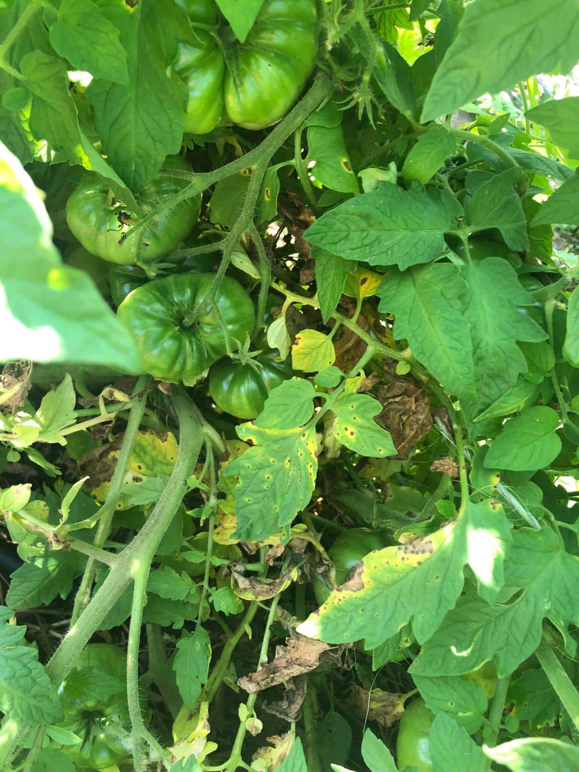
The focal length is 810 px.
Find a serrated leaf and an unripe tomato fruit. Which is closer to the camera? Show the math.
Serrated leaf: at (402, 586), depth ≈ 44.2 cm
Unripe tomato fruit: at (349, 556), depth ≈ 54.9 cm
Compare the depths: 44.2 < 54.9
Answer: serrated leaf
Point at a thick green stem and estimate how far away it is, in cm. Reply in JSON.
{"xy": [137, 546], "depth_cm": 49.6}
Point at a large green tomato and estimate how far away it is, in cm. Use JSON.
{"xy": [180, 326], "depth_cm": 50.6}
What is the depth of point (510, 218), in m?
0.453
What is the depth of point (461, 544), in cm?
43.4
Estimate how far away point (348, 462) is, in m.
0.602
